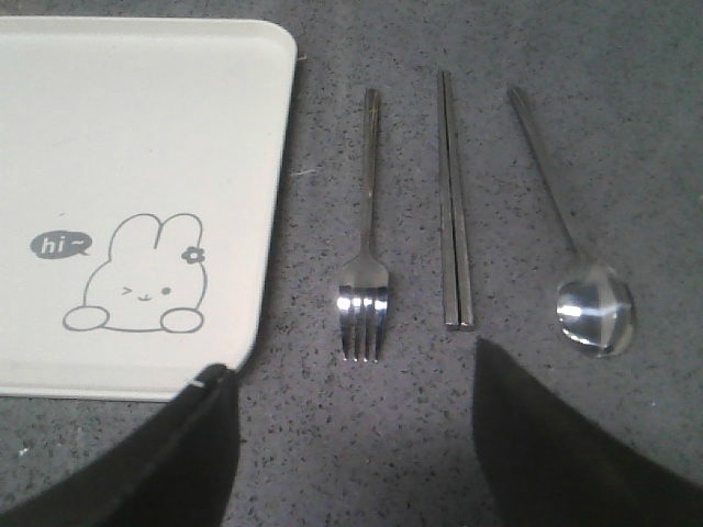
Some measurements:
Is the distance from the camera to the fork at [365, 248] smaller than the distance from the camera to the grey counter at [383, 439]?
Nope
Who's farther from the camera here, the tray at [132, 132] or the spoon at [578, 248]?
tray
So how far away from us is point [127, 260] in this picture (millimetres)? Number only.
281
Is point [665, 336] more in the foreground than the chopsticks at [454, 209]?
Yep
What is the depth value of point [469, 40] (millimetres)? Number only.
379
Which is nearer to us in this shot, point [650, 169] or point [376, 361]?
point [376, 361]
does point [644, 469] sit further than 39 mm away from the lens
Yep
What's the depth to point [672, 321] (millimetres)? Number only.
260
